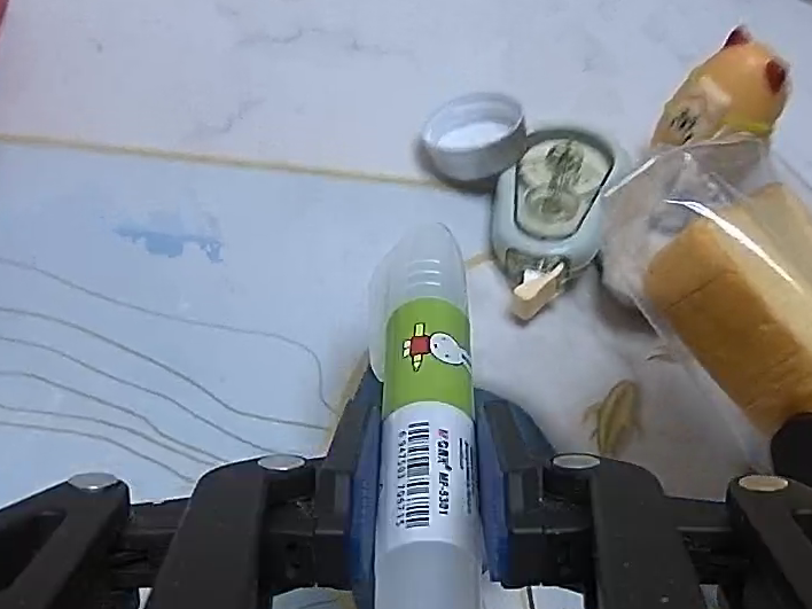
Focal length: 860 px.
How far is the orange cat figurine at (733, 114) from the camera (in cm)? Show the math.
Real size ~ 3.9 cm
Endpoints: (687, 78), (762, 137)
Apparent size = sqrt((762 - 687)**2 + (137 - 78)**2) = 95 px
Distance = focal length * real size / apparent size = 860 * 3.9 / 95 = 35.3 cm
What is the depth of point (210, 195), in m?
0.29
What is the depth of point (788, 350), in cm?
17.8
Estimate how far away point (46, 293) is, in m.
0.24
